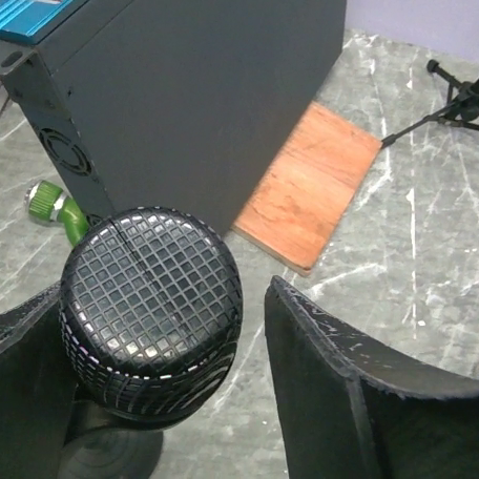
Q: Suppose a sheet of paper hides the photo's right half. Would most of the black microphone be hidden?
A: no
Q: In a selfie-style mirrored version of this photo, is the black microphone on the left side?
A: no
